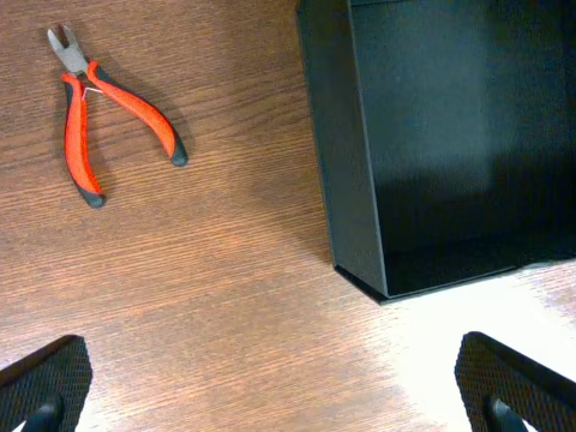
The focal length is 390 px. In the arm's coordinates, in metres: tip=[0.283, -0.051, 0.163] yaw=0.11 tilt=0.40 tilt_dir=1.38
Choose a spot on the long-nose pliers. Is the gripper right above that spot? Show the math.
Long-nose pliers: at (81, 67)
Going straight down, the gripper lands at: (241, 246)
Offset right in the picture ≈ -0.098 m
Offset up in the picture ≈ 0.112 m
Picture right, in the arm's axes = (cos(yaw), sin(yaw)) = (cos(0.11), sin(0.11)) = (0.994, 0.110)
Picture up, in the arm's axes = (-sin(yaw), cos(yaw)) = (-0.110, 0.994)
Move = offset right × picture right + offset up × picture up = -0.098 × (0.994, 0.110) + 0.112 × (-0.110, 0.994) = (-0.110, 0.101) m
Goal = tip + move = (0.283, -0.051) + (-0.110, 0.101) = (0.173, 0.050) m
Length of the move = √((-0.110)² + 0.101²) = 0.149 m
Lined up (within 0.02 m)? 0.149 ≥ 0.02, so no
